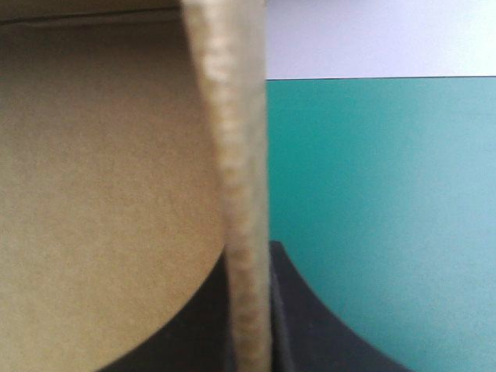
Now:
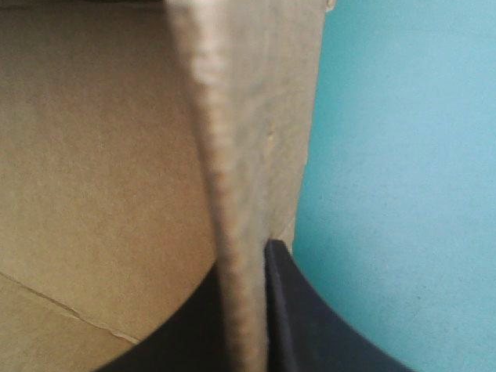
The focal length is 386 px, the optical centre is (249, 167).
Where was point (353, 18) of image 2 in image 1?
[357, 112]
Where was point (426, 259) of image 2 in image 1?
[424, 315]
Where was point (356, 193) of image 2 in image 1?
[363, 257]
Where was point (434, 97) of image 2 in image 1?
[425, 172]
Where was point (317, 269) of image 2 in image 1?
hidden
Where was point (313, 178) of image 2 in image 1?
[327, 246]
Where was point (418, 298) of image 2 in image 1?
[418, 351]
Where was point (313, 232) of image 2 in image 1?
[327, 293]
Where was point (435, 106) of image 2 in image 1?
[426, 180]
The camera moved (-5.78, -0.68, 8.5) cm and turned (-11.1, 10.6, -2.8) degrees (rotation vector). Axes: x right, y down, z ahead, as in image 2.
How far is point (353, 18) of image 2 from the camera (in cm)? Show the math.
In image 1: (357, 112)
Lens distortion: small
Corrected for the turn = (357, 112) rotated by (11.1, -10.6, 2.8) degrees = (290, 40)
Shift in x = 290 - 353 = -63 px
Pixels from centre = 290 - 249 = 41 px
Depth = (focal length · move right - pixels from centre · move ahead) / shift = (386 · (-5.78) - 41 · 8.5) / (-63) = (-2231.08 - 348.5) / (-63) = -2579.58 / (-63) = 40.9 cm
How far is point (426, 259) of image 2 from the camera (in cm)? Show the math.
In image 1: (424, 315)
Lens distortion: small
Corrected for the turn = (424, 315) rotated by (11.1, -10.6, 2.8) degrees = (332, 234)
Shift in x = 332 - 426 = -94 px
Pixels from centre = 332 - 249 = 83 px
Depth = (focal length · move right - pixels from centre · move ahead) / shift = (386 · (-5.78) - 83 · 8.5) / (-94) = (-2231.08 - 705.5) / (-94) = -2936.58 / (-94) = 31.2 cm
